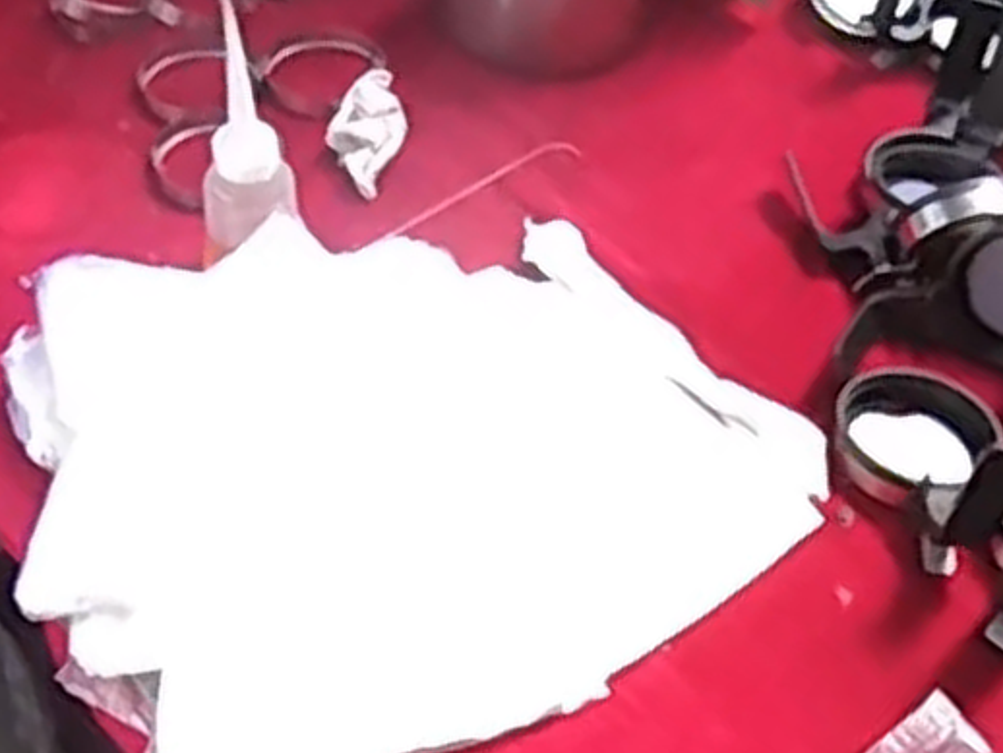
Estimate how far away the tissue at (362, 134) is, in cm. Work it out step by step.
Opposite edges: (392, 73), (342, 170)
Actual span ≈ 6.0 cm
Apparent span = √((392 − 342)² + (170 − 73)²) = 109 px
Focal length ≈ 1430 px
Depth = focal length × actual span ÷ apparent span = 1430 × 6.0 ÷ 109 = 78.7 cm
